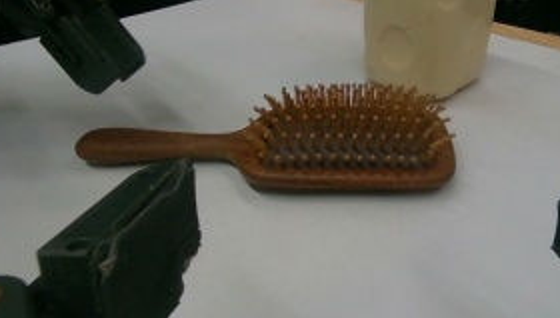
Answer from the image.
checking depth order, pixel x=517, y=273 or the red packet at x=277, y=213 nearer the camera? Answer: The camera can't see the red packet from here.
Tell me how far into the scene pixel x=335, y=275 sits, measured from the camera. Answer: Pixel x=335, y=275 appears at a camera distance of 20.4 cm.
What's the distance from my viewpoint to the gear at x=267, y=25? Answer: This photo doesn't show any gear.
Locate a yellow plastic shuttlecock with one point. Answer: I can't tell, because I don't see any yellow plastic shuttlecock.
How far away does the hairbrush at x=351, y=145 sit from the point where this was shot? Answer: The hairbrush at x=351, y=145 is at a depth of 25.3 cm.
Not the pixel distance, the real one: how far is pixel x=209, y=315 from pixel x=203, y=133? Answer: Between pixel x=209, y=315 and pixel x=203, y=133, the distance is 15.8 cm.
